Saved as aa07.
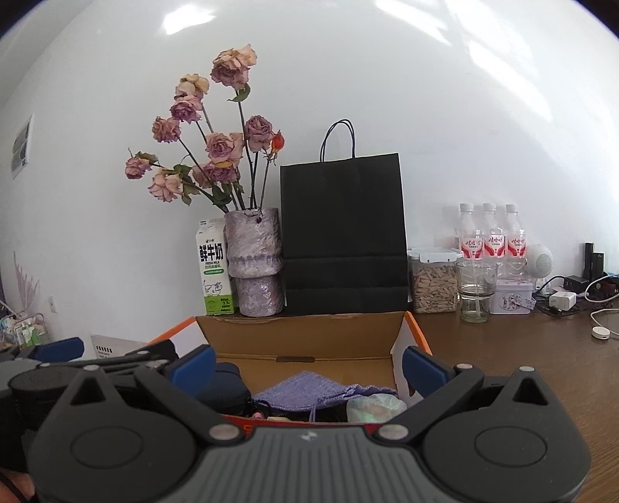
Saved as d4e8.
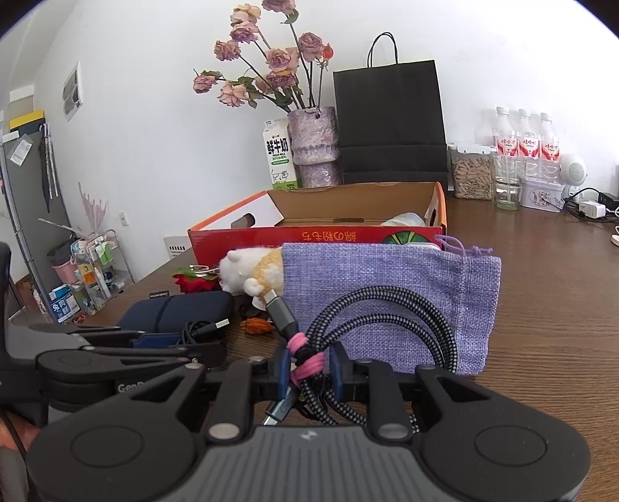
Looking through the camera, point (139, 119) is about 1020 mm away.
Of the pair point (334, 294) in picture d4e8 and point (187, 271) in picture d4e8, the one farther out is point (187, 271) in picture d4e8.
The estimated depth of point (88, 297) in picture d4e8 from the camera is 1735 mm.
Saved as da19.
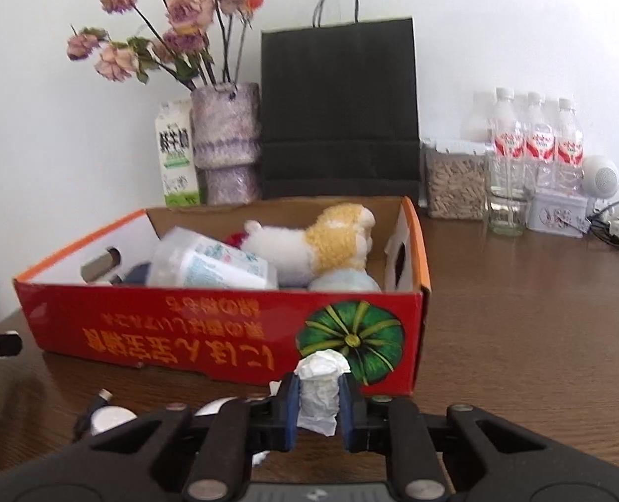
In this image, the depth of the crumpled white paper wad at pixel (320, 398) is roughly 128 mm.
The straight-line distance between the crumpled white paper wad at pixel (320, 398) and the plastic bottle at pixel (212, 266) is 134 mm.
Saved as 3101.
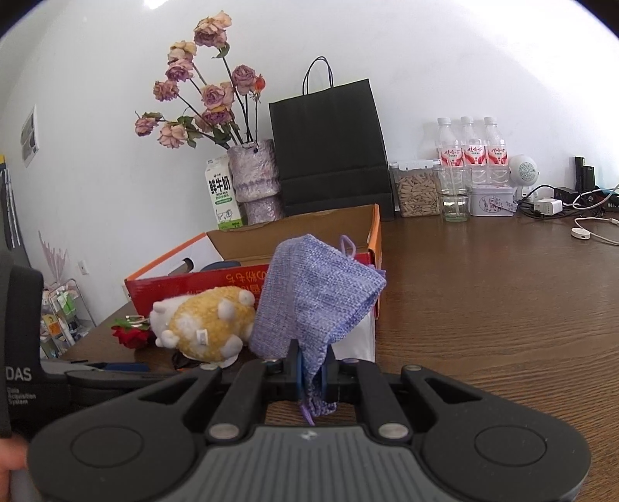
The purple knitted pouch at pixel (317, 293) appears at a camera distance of 133 mm.
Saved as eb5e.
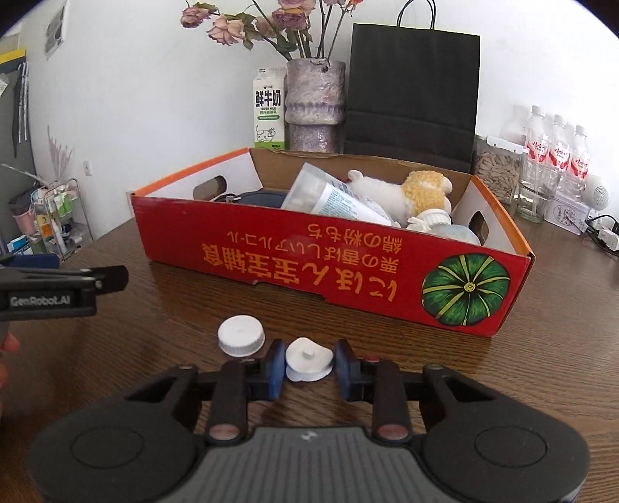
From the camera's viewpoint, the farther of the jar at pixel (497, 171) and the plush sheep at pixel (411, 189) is the jar.
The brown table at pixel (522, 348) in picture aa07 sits 355 mm from the camera.
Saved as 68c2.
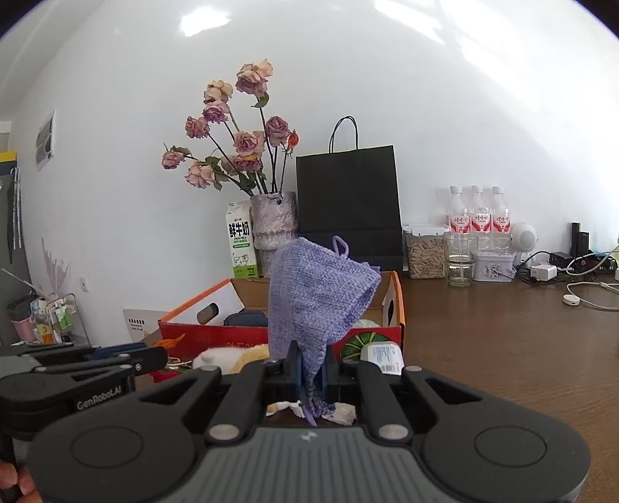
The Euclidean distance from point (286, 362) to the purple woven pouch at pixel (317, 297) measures 38 mm.
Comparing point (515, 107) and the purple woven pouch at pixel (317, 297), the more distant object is point (515, 107).
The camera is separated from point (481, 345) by 351 mm.
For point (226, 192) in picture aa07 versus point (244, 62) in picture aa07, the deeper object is point (226, 192) in picture aa07.
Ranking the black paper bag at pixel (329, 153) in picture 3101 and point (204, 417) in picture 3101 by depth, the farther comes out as the black paper bag at pixel (329, 153) in picture 3101.
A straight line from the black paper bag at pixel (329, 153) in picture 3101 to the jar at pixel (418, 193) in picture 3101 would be 220 mm long.
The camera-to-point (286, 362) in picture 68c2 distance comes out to 105 mm.
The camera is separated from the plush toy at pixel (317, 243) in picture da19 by 322 mm.
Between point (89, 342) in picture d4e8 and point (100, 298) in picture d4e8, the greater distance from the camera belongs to point (100, 298) in picture d4e8.
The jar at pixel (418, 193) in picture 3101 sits 596 mm from the camera.
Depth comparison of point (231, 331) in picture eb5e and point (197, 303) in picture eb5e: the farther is point (197, 303) in picture eb5e.
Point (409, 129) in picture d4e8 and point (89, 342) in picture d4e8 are 679 mm apart.
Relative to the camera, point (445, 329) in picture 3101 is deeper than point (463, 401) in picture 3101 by 174 mm.
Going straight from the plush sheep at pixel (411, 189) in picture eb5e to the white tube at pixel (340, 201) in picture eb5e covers 125 mm.
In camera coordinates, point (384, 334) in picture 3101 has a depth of 257 mm.
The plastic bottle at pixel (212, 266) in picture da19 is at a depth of 235 mm.
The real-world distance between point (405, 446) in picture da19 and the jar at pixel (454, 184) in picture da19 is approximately 549 mm.
